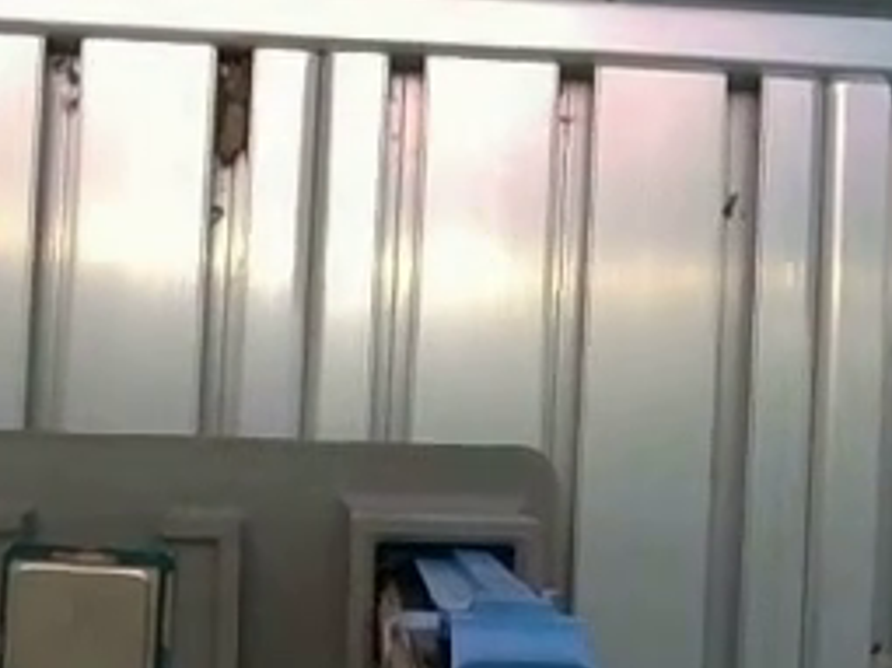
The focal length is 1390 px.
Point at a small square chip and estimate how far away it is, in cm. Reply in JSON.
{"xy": [82, 627], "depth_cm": 29.7}
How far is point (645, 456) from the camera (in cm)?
32.5
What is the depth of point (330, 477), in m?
0.312
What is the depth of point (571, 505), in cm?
32.4
